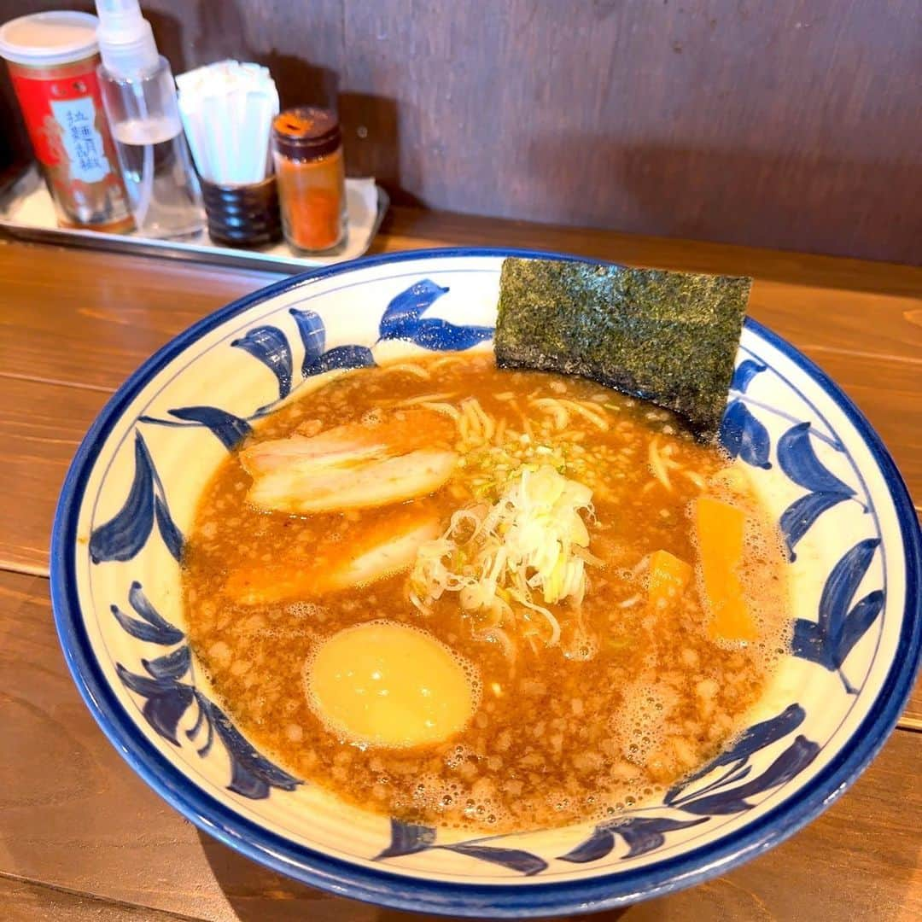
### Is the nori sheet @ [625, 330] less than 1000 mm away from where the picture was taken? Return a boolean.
true

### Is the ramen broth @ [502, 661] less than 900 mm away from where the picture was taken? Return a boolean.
true

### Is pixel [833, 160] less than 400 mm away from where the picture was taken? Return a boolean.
false

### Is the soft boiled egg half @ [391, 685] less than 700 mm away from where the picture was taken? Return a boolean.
true

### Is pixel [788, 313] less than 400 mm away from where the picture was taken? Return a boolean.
false

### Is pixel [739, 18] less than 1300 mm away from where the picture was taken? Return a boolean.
true

